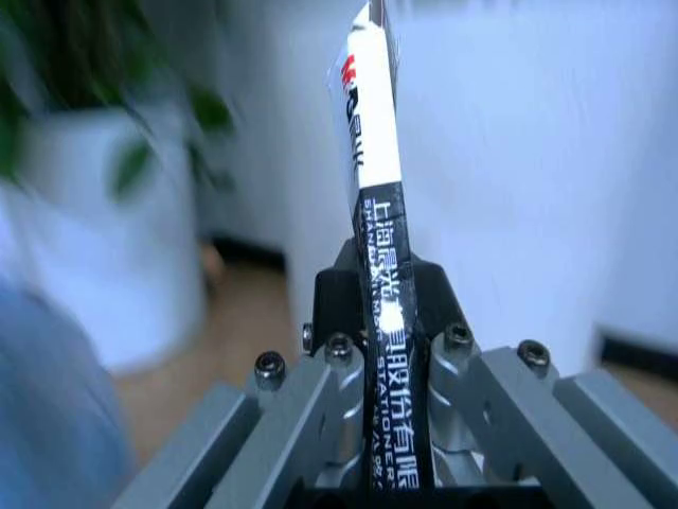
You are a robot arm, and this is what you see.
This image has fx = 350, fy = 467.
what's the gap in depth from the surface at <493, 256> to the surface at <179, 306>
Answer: 21.8 inches
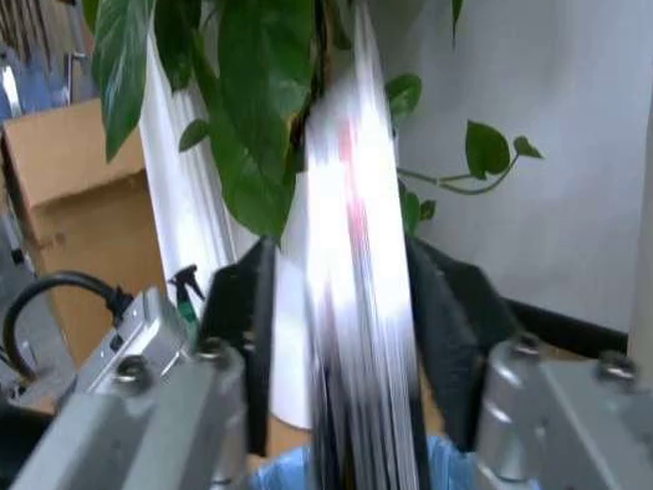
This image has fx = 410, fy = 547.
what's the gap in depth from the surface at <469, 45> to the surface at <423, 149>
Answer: 5.8 inches
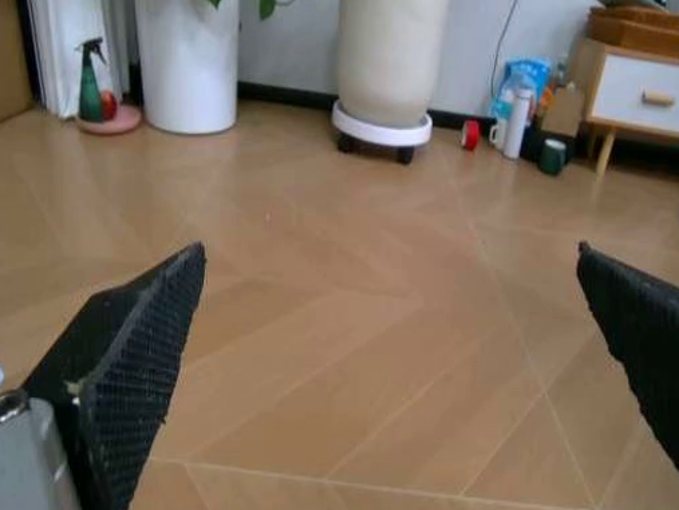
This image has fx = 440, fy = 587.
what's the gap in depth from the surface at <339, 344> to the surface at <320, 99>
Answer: 47.2 inches
